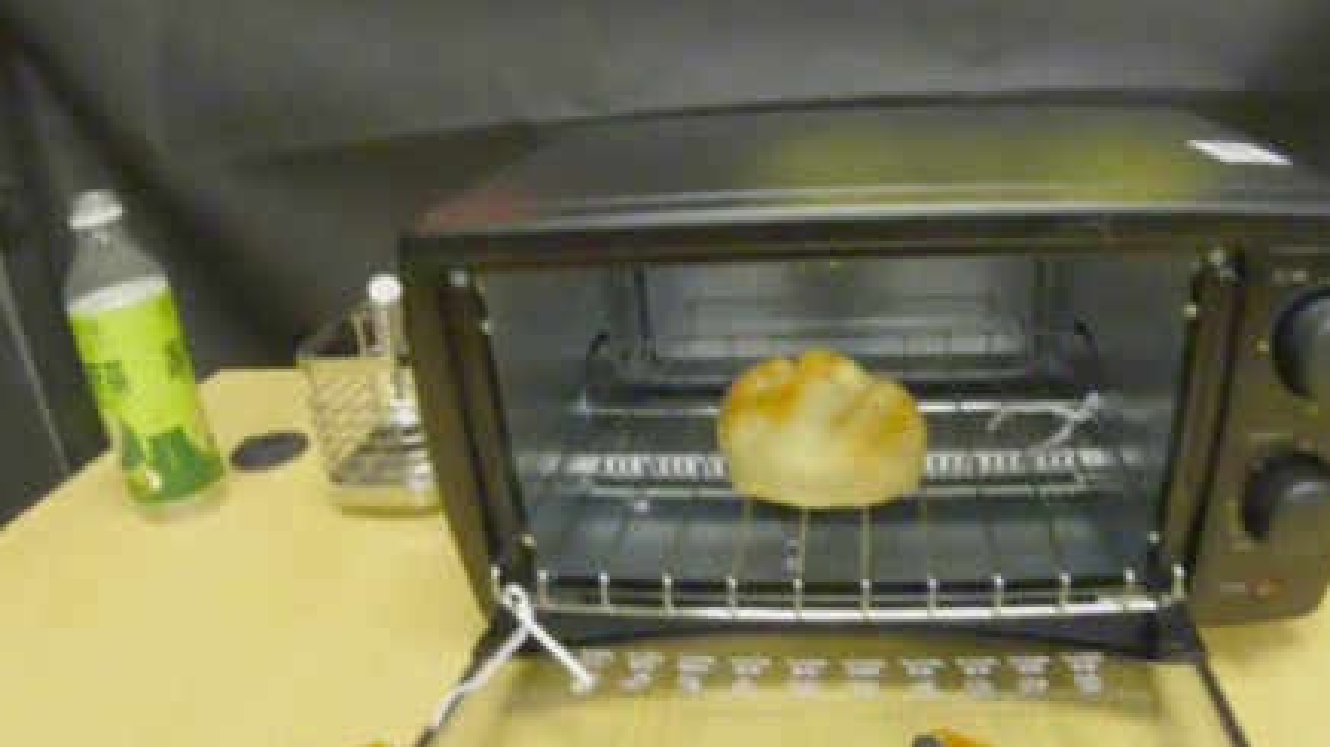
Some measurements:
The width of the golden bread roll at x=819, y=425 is 7.3 cm.
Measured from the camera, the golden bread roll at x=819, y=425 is 33.6 cm away.
